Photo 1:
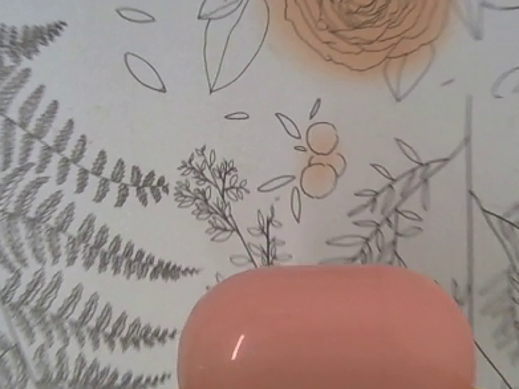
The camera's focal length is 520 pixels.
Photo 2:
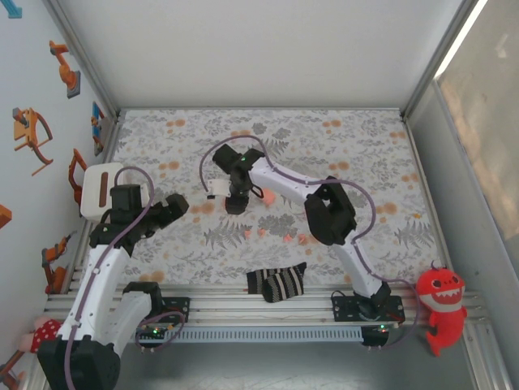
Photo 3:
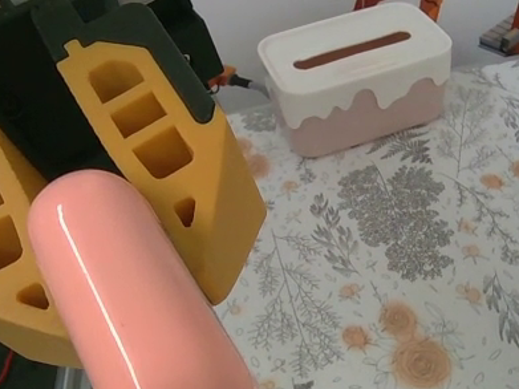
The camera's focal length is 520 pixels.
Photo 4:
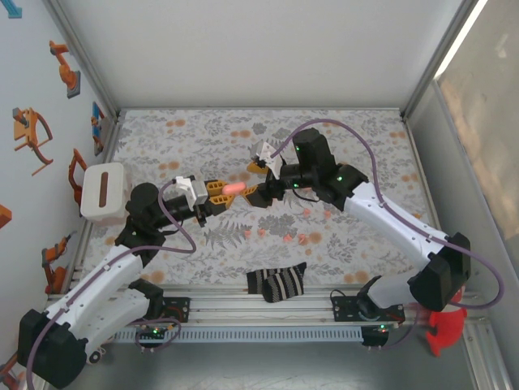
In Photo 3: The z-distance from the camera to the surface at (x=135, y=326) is 8.1cm.
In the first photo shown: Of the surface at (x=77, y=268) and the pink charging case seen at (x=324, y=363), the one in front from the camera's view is the pink charging case seen at (x=324, y=363).
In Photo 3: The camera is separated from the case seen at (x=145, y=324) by 8.1cm.
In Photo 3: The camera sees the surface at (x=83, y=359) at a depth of 8.5cm.
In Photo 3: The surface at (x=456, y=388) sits 36.7cm from the camera.
